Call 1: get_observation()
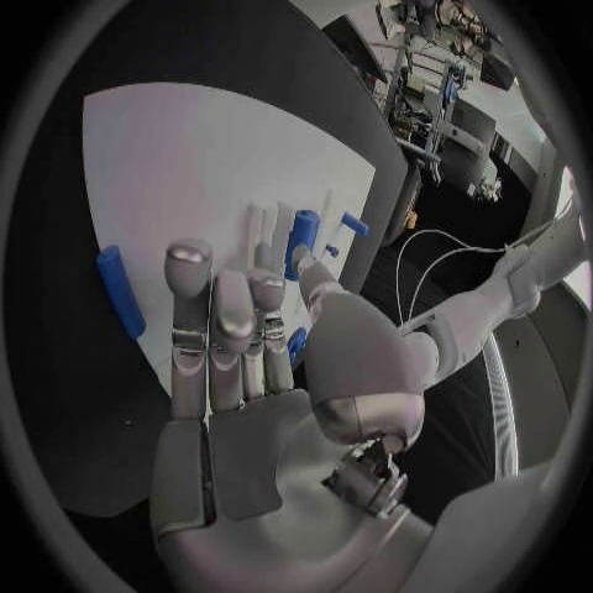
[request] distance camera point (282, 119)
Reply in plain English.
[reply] Close to 4.1 inches.
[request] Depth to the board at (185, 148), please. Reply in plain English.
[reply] The board at (185, 148) sits about 2.8 inches away.
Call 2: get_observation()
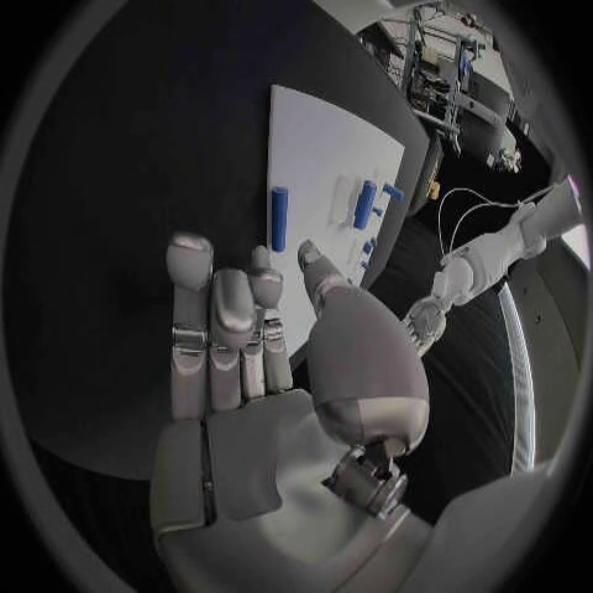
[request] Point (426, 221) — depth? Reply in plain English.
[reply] Estimated at 84.3 inches.
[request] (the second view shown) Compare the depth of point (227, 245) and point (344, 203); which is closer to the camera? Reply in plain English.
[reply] Point (227, 245).
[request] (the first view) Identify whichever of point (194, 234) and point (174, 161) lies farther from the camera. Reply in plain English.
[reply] Point (194, 234), by depth.
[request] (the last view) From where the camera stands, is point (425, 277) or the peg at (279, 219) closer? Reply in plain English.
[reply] It's the peg at (279, 219).
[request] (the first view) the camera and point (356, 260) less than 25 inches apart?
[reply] yes
